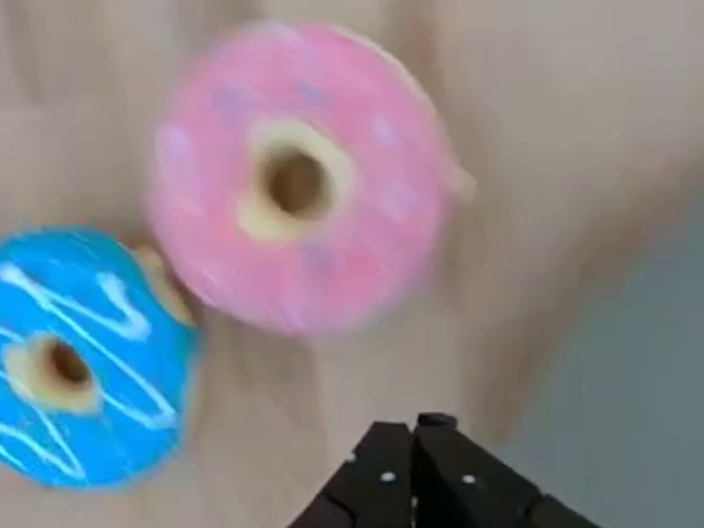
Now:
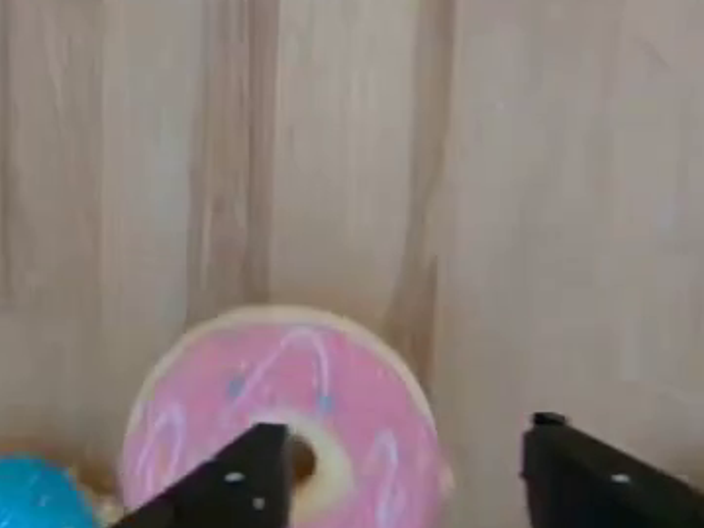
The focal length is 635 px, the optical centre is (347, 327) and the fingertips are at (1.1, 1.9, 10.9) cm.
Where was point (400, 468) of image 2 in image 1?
[402, 151]
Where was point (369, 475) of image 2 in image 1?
[370, 161]
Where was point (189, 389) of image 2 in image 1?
[189, 115]
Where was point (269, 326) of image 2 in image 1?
[257, 39]
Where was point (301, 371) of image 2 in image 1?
[290, 77]
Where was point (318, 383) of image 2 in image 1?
[307, 83]
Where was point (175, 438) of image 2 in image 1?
[186, 163]
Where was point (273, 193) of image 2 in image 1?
out of view
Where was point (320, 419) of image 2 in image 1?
[314, 119]
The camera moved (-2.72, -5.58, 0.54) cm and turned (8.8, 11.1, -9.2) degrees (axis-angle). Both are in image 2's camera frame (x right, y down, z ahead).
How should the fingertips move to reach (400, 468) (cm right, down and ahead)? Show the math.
Match in image 1: (402, 151)
Lens distortion: small
With the camera's turn undone = (402, 151) rotated by (-8.8, -11.1, 9.2) degrees = (298, 253)
Disparity in y = 253 - 468 = -215 px
Pixels from centre = 253 - 327 = -74 px
Depth = (focal length * move down - pixels from centre * move ahead) / disparity = (635 * (-5.58) - (-74) * 0.54) / (-215) = (-3543.3 - (-39.96)) / (-215) = -3503.34 / (-215) = 16.3 cm
Right of the camera = (x - centre x) * depth / focal length = (400 - 347) * 16.3 / 635 = 1.4 cm
Down from the camera = (y - centre y) * depth / focal length = (468 - 327) * 16.3 / 635 = 3.6 cm
From the fingertips = (right, down, depth) - fingertips = (1.4, 3.6, 16.3) - (1.1, 1.9, 10.9) = (0.3, 1.7, 5.4) cm
Between the fingers? no
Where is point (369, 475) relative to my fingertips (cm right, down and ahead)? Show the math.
Match in image 1: (370, 161)
Lens distortion: small
With the camera's turn undone = (370, 161) rotated by (-8.8, -11.1, 9.2) degrees = (266, 257)
Disparity in y = 257 - 475 = -218 px
Pixels from centre = 257 - 327 = -70 px
Depth = (focal length * move down - pixels from centre * move ahead) / disparity = (635 * (-5.58) - (-70) * 0.54) / (-218) = (-3543.3 - (-37.8)) / (-218) = -3505.5 / (-218) = 16.1 cm
Right of the camera = (x - centre x) * depth / focal length = (369 - 347) * 16.1 / 635 = 0.6 cm
Down from the camera = (y - centre y) * depth / focal length = (475 - 327) * 16.1 / 635 = 3.8 cm
From the fingertips = (right, down, depth) - fingertips = (0.6, 3.8, 16.1) - (1.1, 1.9, 10.9) = (-0.5, 1.9, 5.2) cm
Between the fingers? no
